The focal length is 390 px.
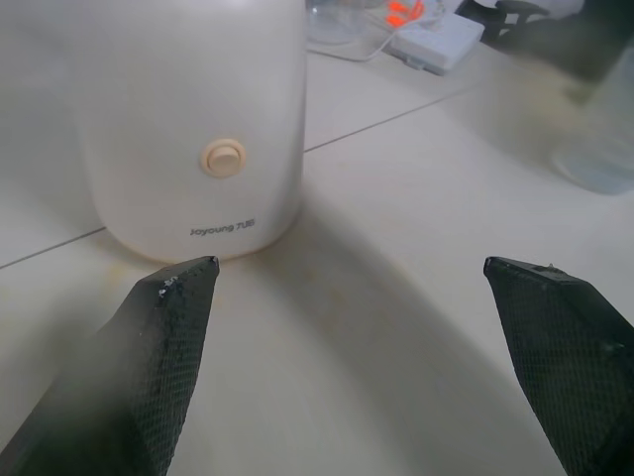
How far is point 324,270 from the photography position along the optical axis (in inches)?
9.59

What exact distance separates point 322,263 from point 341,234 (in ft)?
0.103

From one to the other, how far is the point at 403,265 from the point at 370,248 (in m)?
0.024

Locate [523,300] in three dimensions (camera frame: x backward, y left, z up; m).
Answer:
(-0.083, -0.045, -0.013)

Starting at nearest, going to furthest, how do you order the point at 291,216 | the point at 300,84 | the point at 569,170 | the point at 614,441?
1. the point at 614,441
2. the point at 300,84
3. the point at 291,216
4. the point at 569,170

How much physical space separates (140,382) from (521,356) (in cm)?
7.5

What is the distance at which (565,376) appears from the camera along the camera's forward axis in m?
0.069

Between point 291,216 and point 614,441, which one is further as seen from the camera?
point 291,216

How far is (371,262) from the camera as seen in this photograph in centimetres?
25.7

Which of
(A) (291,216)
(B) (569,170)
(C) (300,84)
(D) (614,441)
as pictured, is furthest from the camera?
(B) (569,170)

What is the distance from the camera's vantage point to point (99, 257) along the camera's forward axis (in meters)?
0.213

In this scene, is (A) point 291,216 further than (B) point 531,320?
Yes

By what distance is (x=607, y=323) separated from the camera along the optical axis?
0.063 metres

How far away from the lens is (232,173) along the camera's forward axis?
0.197 metres

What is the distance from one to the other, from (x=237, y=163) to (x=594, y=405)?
0.554ft

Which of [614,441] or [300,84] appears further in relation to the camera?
[300,84]

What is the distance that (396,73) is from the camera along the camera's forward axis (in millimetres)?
484

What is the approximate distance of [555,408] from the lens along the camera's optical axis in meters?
0.071

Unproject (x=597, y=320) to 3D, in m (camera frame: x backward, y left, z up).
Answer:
(-0.064, -0.048, -0.014)

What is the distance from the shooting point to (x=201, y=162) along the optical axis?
0.612 feet

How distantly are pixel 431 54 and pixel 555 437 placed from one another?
51.2 centimetres

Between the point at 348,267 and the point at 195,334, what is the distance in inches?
6.84

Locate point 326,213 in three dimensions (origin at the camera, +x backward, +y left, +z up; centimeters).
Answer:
(-28.1, -1.0, 1.7)
